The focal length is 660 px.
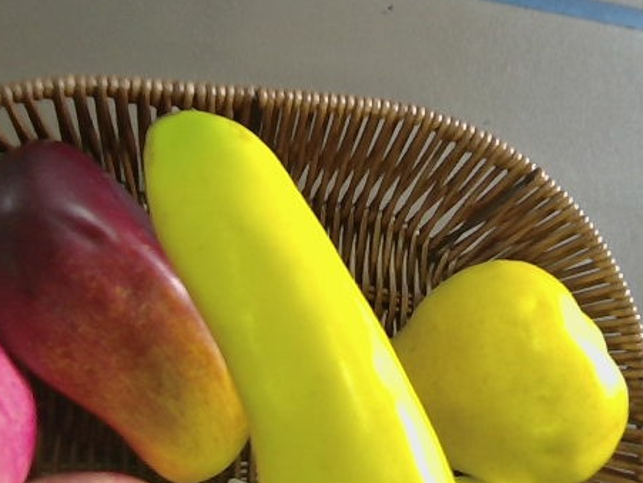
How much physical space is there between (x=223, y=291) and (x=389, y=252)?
0.142 meters

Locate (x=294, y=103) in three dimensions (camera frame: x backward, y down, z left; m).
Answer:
(-0.222, -0.047, 0.009)

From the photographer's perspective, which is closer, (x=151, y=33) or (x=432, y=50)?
(x=151, y=33)

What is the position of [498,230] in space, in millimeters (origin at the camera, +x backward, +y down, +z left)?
(-262, -5, -70)

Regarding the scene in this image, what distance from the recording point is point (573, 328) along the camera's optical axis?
21.4 cm

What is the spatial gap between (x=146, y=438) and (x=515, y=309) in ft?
0.400

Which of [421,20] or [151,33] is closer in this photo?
[151,33]

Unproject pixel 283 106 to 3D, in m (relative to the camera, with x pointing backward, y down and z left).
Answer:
(-0.222, -0.046, 0.013)

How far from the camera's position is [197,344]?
0.198m

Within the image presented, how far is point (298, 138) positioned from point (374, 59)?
0.220 ft

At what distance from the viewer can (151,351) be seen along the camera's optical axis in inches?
7.71

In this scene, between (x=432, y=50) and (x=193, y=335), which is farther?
(x=432, y=50)

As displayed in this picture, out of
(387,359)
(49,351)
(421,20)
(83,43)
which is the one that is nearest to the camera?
(387,359)

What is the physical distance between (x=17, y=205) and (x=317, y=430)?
118mm

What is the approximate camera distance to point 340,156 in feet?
0.803

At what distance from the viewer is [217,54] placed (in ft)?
0.862

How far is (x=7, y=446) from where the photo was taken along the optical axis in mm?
176

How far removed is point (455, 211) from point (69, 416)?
16.3cm

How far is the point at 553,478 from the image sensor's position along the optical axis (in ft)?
0.699

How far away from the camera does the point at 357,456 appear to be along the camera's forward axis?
0.378 feet

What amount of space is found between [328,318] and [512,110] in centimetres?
19.7

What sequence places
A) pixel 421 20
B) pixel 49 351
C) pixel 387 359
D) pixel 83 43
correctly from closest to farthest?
pixel 387 359, pixel 49 351, pixel 83 43, pixel 421 20

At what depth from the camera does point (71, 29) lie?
0.250 metres
